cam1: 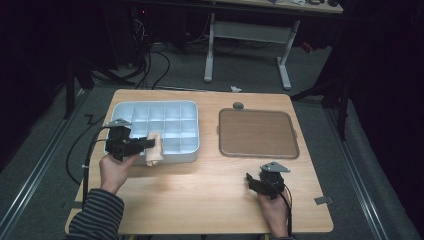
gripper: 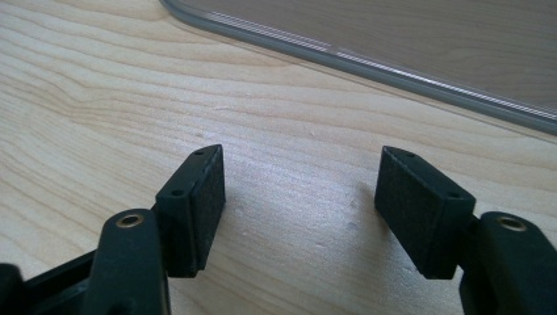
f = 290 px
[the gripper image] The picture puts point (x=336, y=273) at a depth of 9.4 centimetres.
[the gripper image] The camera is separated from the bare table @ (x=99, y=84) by 13.5 centimetres.
